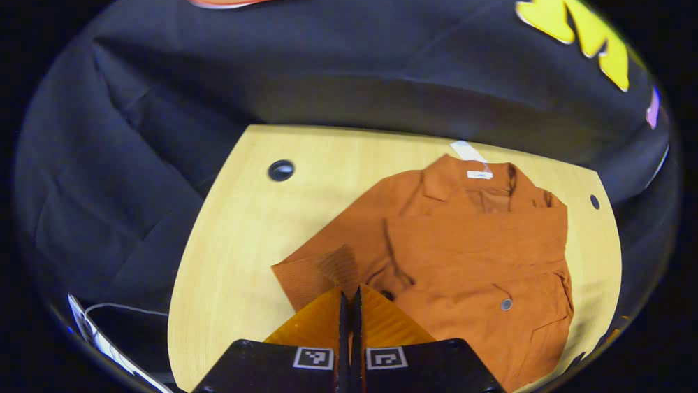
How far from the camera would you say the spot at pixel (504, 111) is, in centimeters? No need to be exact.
29 cm
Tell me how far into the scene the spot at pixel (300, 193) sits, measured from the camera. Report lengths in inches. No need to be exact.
15 in
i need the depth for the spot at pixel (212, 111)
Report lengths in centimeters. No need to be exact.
37 cm
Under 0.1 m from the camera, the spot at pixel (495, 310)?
Nope
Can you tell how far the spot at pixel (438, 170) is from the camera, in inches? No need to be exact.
15 in
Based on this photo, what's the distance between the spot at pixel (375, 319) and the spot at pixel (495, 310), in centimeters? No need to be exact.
28 cm
